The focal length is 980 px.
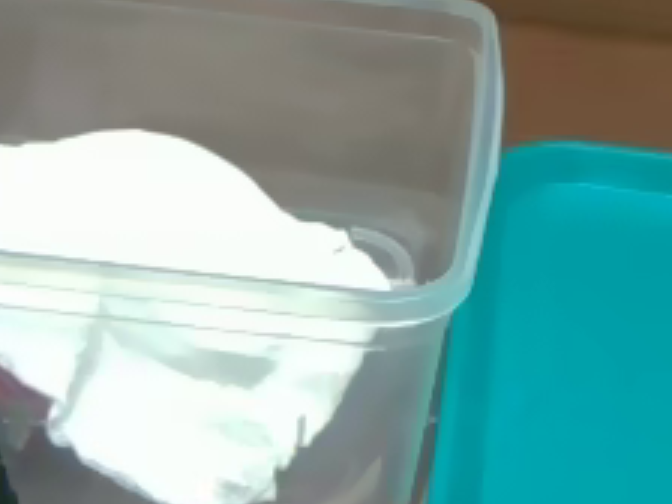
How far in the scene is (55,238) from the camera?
1.026 feet

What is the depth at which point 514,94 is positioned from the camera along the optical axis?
0.52 meters

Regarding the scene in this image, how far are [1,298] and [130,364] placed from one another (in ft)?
0.19

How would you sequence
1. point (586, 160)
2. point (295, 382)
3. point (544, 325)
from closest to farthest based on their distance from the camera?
1. point (295, 382)
2. point (544, 325)
3. point (586, 160)

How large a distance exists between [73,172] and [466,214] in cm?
15.5

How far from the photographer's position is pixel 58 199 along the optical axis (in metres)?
0.33

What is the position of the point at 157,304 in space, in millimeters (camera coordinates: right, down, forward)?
(-38, 11, 226)

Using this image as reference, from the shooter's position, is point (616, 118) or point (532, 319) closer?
point (532, 319)

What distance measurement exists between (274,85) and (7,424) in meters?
0.17

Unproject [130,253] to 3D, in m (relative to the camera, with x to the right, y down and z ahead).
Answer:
(-0.062, 0.000, 0.316)

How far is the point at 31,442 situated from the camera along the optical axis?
0.911 ft

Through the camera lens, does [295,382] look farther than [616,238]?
No

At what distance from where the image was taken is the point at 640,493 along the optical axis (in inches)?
11.84

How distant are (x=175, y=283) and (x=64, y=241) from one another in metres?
0.10

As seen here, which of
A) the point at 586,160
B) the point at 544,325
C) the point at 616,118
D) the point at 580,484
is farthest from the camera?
the point at 616,118

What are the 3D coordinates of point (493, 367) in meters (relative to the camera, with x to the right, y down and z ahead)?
(0.056, 0.040, 0.343)

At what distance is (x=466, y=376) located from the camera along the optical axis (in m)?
0.33

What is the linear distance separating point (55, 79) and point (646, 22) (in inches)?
14.38

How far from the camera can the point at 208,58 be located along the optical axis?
392 millimetres

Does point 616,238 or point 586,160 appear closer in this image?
point 616,238

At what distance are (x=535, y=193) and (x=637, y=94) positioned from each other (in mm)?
140

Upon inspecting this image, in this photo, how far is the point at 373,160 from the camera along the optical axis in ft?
1.35

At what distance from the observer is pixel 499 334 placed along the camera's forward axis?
35.9 cm
